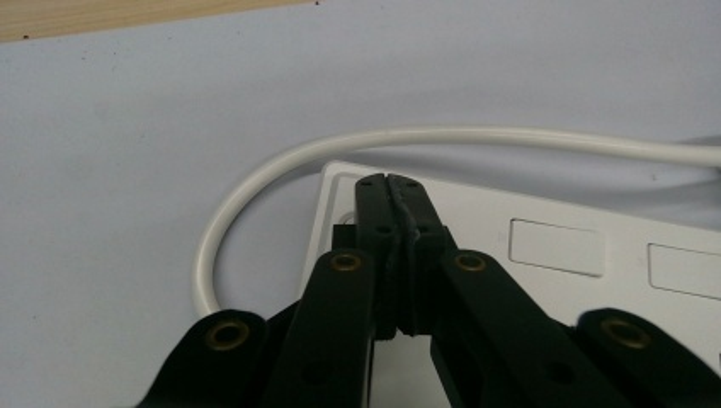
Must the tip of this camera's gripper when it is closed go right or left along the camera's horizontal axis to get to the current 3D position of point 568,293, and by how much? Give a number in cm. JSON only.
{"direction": "right", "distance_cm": 5.3}

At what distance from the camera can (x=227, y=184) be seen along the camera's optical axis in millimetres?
143

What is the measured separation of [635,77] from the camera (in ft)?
0.535

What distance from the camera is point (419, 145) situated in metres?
0.149

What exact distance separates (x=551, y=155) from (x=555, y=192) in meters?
0.016

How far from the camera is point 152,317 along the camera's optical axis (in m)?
0.129

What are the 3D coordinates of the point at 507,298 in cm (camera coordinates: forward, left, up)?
(6.5, -2.6, -1.6)

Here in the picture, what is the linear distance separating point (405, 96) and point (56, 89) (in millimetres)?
145

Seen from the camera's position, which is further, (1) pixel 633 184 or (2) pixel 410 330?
(1) pixel 633 184

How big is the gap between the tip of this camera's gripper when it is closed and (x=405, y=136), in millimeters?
36

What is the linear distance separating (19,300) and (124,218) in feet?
0.141

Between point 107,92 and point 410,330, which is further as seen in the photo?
point 107,92

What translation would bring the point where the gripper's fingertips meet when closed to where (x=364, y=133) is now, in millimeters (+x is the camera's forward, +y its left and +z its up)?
(26, 8, 28)

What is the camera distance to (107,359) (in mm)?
124

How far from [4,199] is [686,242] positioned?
0.240 meters

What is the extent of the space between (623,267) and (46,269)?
196 millimetres

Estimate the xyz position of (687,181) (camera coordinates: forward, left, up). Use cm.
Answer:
(15.0, -13.4, 1.0)

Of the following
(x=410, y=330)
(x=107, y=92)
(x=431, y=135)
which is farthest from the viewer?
(x=107, y=92)

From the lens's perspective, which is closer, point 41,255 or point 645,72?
point 41,255

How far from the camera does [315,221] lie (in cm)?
11.5

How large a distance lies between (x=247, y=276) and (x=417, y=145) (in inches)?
3.25

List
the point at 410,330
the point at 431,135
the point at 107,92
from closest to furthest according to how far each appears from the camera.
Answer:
the point at 410,330
the point at 431,135
the point at 107,92

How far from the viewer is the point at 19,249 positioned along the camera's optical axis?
0.134 metres

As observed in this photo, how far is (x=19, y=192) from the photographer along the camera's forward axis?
0.457ft

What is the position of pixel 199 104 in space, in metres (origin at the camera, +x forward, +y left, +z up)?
(0.152, 0.067, 0.041)

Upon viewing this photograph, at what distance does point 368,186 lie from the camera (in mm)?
100

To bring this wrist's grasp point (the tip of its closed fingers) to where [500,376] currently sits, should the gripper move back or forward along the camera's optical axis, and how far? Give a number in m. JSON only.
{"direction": "back", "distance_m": 0.059}
